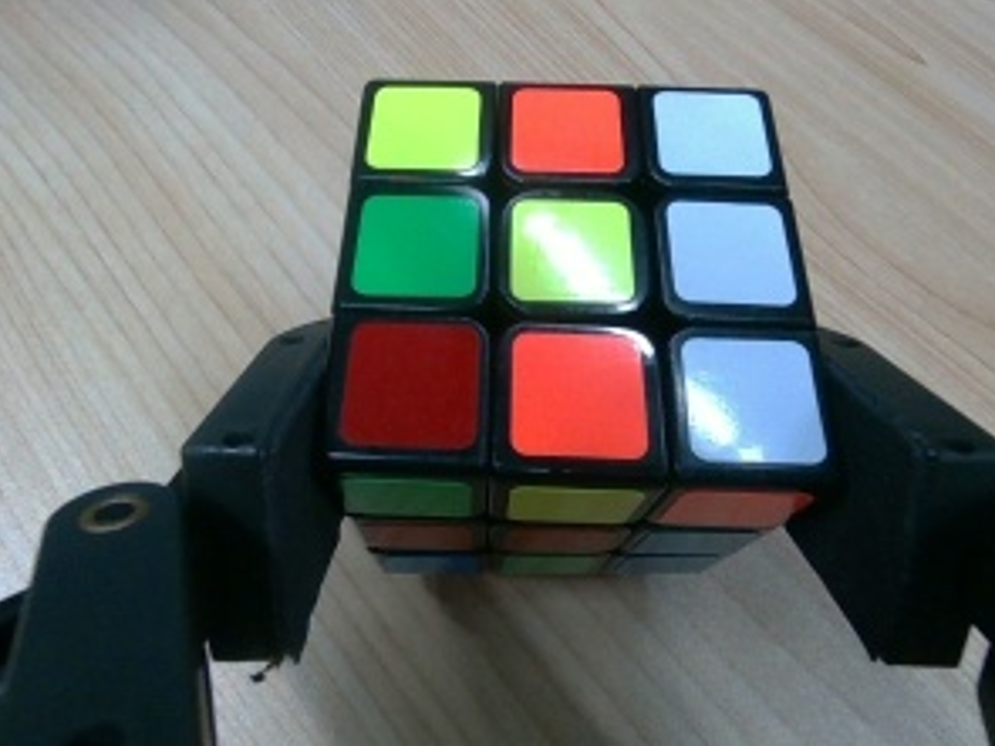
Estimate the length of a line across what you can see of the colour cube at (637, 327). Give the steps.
True size ≈ 4.8 cm
Edges: (335, 327), (811, 327)
Apparent size = 811 − 335 = 476 px
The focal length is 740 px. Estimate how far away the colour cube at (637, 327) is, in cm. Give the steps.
Distance = focal length × true size ÷ apparent size = 740 × 4.8 ÷ 476 = 7.5 cm
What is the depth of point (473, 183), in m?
0.080
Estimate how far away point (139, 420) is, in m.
0.147
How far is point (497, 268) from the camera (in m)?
0.076
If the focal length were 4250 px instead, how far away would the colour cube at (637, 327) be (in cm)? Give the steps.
Distance = focal length × true size ÷ apparent size = 4250 × 4.8 ÷ 476 = 42.9 cm
